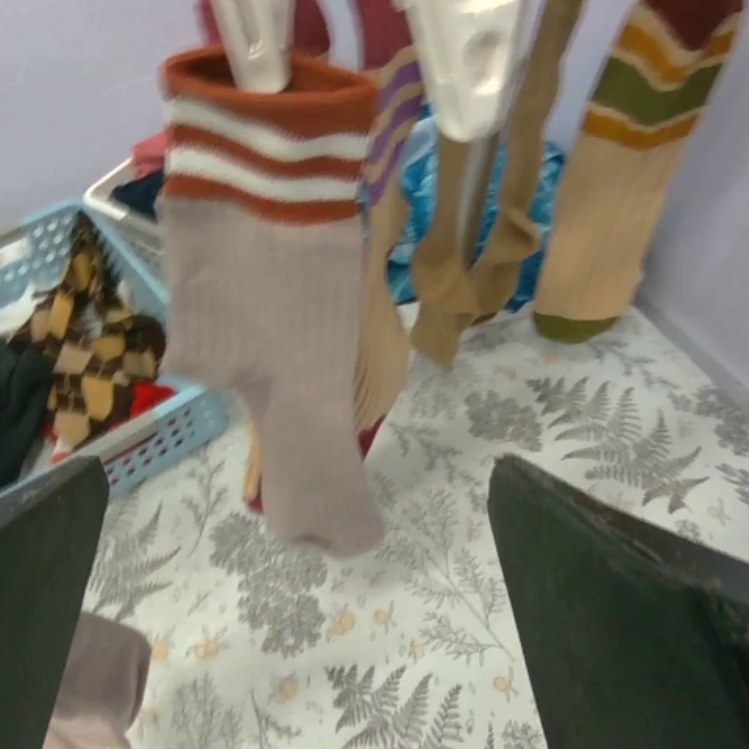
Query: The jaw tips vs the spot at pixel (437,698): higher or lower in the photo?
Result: The jaw tips are higher in the photo.
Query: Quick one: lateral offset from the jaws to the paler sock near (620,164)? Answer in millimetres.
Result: It's 209 mm to the right.
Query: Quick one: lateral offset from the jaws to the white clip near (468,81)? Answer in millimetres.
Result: It's 39 mm to the right.
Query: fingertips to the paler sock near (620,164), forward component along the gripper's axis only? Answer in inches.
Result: Roughly 12 in.
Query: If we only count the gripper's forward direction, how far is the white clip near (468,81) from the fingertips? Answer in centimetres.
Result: 7 cm or so.
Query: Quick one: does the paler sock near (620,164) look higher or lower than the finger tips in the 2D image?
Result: The paler sock near (620,164) is higher in the 2D image.
